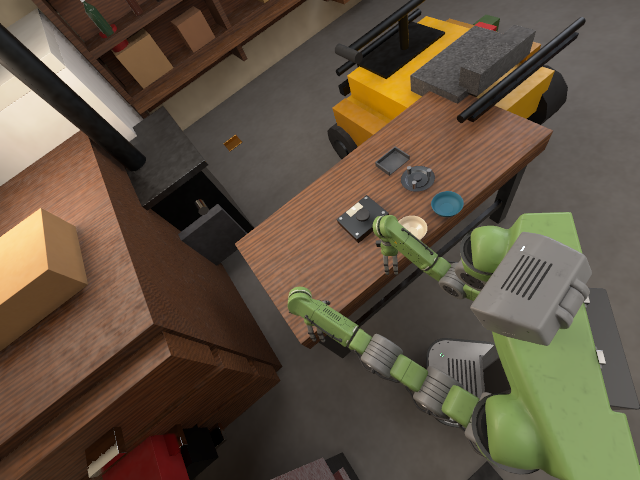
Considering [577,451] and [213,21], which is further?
[213,21]

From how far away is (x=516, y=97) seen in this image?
211.3cm

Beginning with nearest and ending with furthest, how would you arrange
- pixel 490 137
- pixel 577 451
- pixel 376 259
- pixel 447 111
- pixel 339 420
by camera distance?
pixel 577 451, pixel 376 259, pixel 490 137, pixel 447 111, pixel 339 420

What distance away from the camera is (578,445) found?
0.50 m

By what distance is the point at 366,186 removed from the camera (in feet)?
5.83

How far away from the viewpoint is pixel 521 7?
11.242ft

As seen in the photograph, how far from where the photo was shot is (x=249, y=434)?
211.4 centimetres

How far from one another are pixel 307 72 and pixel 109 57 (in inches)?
88.13

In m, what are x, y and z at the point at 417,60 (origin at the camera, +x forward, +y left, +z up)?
(2.296, -0.733, 1.349)

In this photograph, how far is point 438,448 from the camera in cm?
178.3

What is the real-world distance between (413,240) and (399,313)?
1.28 metres

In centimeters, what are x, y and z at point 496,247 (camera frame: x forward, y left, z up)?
(71.5, -41.4, -1.8)

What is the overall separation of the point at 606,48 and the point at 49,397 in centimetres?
467.0

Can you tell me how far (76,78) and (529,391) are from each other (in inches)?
114.40

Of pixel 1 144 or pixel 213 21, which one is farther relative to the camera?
pixel 213 21

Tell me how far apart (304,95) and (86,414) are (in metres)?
3.68

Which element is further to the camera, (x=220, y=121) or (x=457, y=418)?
(x=220, y=121)

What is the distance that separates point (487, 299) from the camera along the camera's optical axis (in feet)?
1.68

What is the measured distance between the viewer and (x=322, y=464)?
1367 mm

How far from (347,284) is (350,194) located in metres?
0.56

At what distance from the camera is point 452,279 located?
39.83 inches

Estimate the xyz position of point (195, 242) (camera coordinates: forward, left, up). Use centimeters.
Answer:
(237.7, 96.9, -1.9)

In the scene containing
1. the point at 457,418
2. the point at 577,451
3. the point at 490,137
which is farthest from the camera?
the point at 490,137
